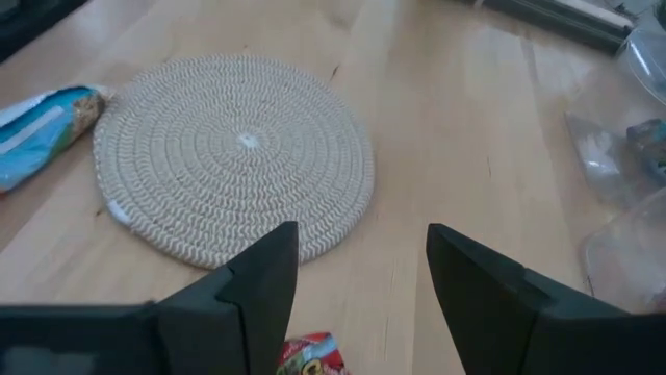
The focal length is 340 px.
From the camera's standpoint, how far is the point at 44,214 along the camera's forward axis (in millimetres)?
194

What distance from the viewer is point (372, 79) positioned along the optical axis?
0.343 m

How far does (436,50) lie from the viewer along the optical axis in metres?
0.408

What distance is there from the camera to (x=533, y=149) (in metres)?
0.348

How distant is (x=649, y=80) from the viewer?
280 mm

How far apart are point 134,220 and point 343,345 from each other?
0.465 ft

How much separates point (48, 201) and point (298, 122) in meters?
0.170

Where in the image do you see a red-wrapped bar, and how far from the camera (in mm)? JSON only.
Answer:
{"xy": [309, 355], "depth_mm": 170}

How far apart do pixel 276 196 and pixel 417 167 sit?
12.9cm

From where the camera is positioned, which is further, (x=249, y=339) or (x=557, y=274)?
(x=557, y=274)

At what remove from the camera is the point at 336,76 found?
1.086 ft

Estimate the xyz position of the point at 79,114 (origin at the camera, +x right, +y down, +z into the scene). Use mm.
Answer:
(-162, -47, 215)

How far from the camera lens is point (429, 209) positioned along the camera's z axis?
0.882ft

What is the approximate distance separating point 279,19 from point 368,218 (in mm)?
245

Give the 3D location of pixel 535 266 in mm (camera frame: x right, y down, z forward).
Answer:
(160, 62, 265)

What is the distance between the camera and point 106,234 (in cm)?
19.6

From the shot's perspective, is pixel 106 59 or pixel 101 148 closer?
pixel 101 148

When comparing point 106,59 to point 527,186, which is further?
point 527,186
